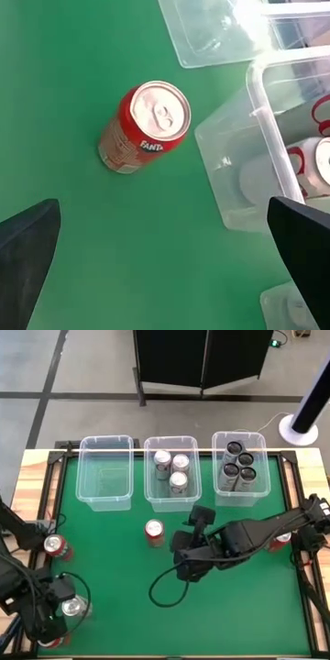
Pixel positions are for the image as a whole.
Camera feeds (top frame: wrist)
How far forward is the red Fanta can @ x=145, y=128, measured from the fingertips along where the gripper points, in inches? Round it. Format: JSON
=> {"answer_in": 6}
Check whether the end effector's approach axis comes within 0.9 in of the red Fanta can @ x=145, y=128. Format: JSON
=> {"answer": true}
